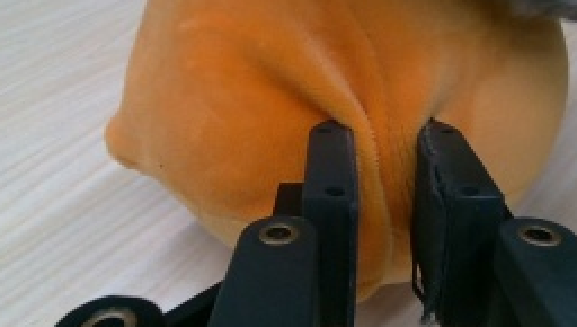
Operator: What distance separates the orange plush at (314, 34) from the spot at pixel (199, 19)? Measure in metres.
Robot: 0.032 m.
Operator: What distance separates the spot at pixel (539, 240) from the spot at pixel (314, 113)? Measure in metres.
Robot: 0.052 m.
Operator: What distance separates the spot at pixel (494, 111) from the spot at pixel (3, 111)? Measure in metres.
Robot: 0.247 m.
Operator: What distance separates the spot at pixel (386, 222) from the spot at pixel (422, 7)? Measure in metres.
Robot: 0.057 m.
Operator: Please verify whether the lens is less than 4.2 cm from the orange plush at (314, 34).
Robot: Nope.
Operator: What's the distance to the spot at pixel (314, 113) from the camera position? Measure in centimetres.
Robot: 10.4 cm.
